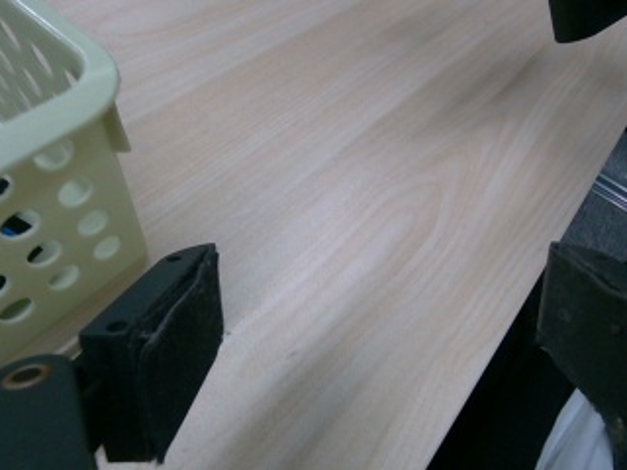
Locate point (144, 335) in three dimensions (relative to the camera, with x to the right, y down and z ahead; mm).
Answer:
(-26, 15, 67)

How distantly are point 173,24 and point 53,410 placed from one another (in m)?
0.249

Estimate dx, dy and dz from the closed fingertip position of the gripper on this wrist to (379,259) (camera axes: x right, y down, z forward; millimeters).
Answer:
(9, 3, 67)

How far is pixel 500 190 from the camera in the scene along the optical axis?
20.9cm

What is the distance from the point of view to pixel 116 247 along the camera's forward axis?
0.150 m

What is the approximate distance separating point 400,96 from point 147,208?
0.148 meters

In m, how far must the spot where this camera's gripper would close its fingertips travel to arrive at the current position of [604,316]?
0.054

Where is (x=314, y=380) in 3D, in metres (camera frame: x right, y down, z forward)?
(0.001, 0.051, 0.150)

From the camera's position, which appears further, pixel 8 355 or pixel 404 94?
pixel 404 94

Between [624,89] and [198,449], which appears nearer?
[198,449]

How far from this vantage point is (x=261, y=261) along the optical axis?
174 millimetres

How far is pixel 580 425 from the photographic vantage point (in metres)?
0.228

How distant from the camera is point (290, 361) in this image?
0.502ft

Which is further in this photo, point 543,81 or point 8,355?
point 543,81

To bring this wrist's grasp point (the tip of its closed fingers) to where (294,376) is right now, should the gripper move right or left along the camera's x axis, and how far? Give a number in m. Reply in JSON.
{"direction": "left", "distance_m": 0.025}

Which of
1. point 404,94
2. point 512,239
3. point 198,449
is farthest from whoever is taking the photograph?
point 404,94

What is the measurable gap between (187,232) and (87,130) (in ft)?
0.244

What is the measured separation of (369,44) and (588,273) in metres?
0.230

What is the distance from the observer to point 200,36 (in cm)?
25.0

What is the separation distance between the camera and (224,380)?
14.7cm

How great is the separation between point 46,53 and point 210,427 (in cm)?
11.9

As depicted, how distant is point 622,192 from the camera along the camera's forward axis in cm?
120.8

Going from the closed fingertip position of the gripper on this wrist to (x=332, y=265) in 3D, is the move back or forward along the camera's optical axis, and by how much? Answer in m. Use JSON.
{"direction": "forward", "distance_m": 0.064}

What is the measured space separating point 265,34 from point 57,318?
193 mm

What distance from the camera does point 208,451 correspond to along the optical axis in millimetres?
135

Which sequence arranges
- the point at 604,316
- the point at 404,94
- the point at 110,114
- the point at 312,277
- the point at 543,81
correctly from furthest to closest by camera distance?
the point at 543,81 > the point at 404,94 > the point at 312,277 > the point at 110,114 > the point at 604,316

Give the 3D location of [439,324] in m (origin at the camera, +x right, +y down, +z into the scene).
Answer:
(0.051, 0.036, 0.166)
